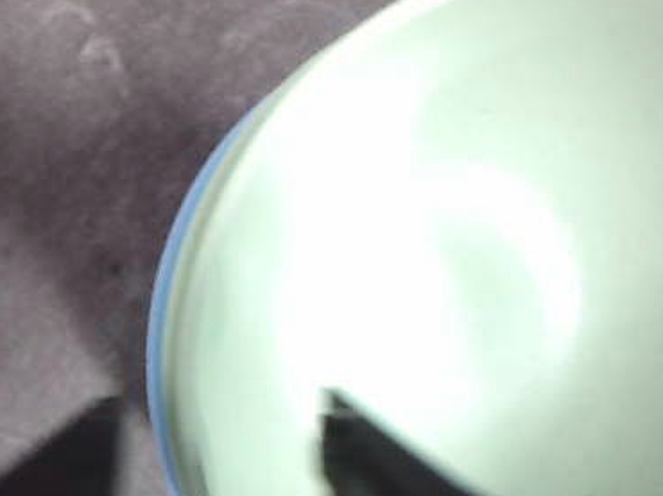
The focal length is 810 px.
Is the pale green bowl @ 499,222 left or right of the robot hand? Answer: right
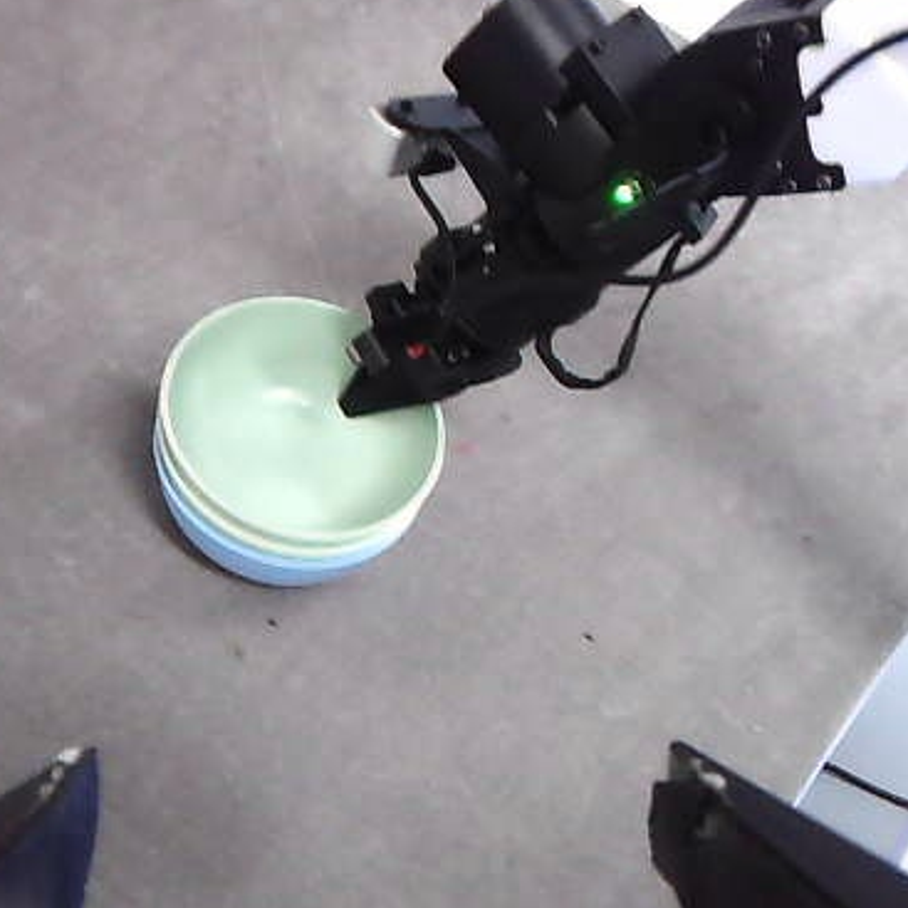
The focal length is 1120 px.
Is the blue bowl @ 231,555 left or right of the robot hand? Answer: left
